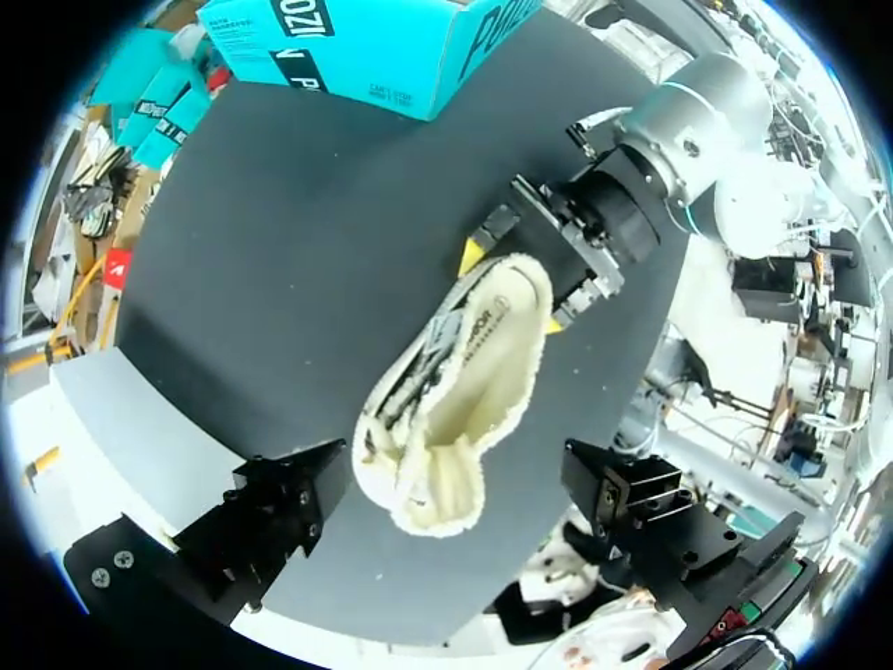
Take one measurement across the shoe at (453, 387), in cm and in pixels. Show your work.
Actual size: about 10.8 cm
Opposite edges: (395, 362), (520, 417)
Size in the image = sqrt((520 - 395)^2 + (417 - 362)^2) = 137 px
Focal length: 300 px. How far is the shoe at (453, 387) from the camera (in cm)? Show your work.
Depth = focal length * actual size / size in the image = 300 * 10.8 / 137 = 23.6 cm
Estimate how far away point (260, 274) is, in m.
0.231
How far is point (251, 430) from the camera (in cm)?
24.8
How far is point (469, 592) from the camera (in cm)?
34.9
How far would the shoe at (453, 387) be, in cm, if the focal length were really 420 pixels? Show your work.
Depth = focal length * actual size / size in the image = 420 * 10.8 / 137 = 33.1 cm
